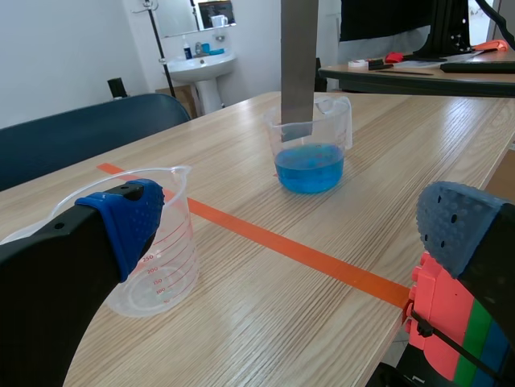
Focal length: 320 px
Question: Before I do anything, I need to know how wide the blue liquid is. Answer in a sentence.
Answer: A grasp on the blue liquid requires a jaw opening of about 0.075 meters.

